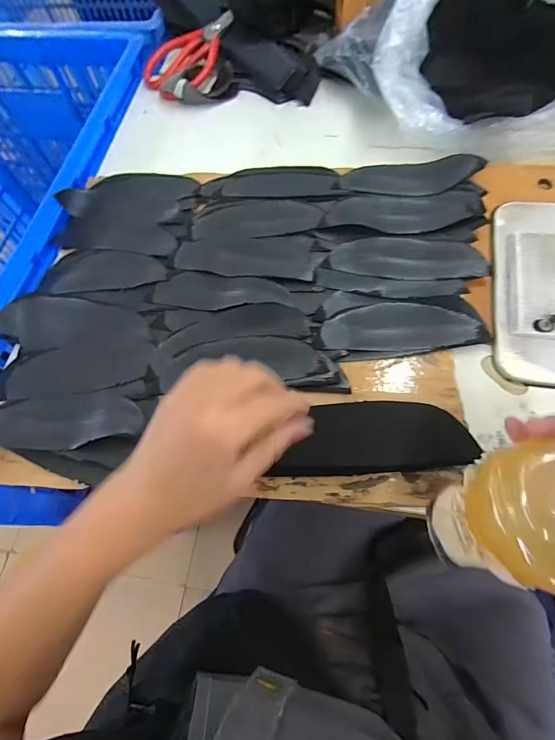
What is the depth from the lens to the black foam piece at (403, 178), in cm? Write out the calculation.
Edge pixels: (339, 184), (486, 164)
True size across the line of sight ≈ 15.5 cm
Apparent size = √((486 - 339)² + (184 - 164)²) = 148 px
Focal length ≈ 370 px
Depth = focal length · true size / apparent size = 370 · 15.5 / 148 = 38.8 cm
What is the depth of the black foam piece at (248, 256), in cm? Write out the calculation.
Edge pixels: (176, 252), (321, 261)
True size across the line of sight ≈ 14.5 cm
Apparent size = √((321 - 176)² + (261 - 252)²) = 145 px
Depth = focal length · true size / apparent size = 370 · 14.5 / 145 = 37.0 cm
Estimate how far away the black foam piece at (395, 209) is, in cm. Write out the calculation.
Edge pixels: (323, 222), (483, 205)
True size across the line of sight ≈ 16.0 cm
Apparent size = √((483 - 323)² + (222 - 205)²) = 161 px
Depth = focal length · true size / apparent size = 370 · 16.0 / 161 = 36.8 cm
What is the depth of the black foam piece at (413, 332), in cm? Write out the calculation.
Edge pixels: (320, 331), (487, 331)
True size across the line of sight ≈ 14.9 cm
Apparent size = 487 - 320 = 167 px
Depth = focal length · true size / apparent size = 370 · 14.9 / 167 = 33.0 cm
